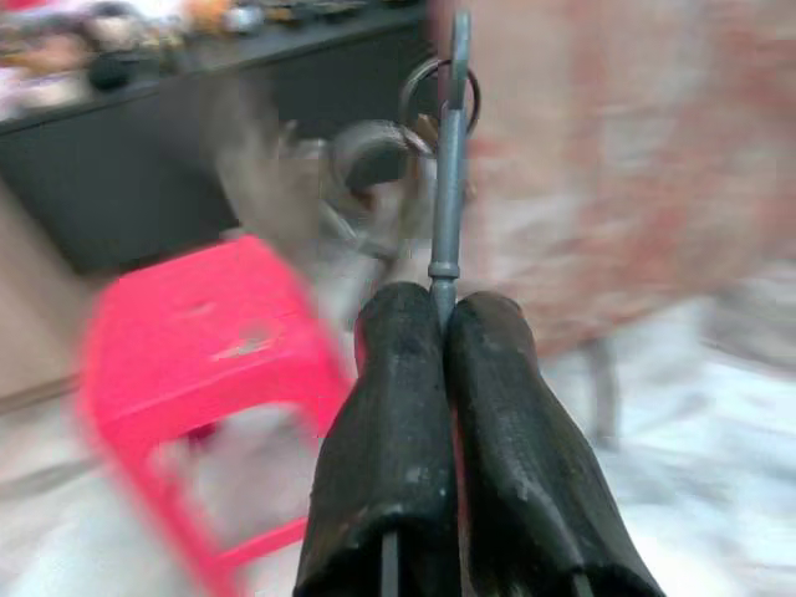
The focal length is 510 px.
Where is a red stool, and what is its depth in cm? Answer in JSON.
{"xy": [203, 336], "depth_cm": 62.1}
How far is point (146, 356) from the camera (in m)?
0.608
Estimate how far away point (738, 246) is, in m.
0.802
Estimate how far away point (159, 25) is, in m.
1.198
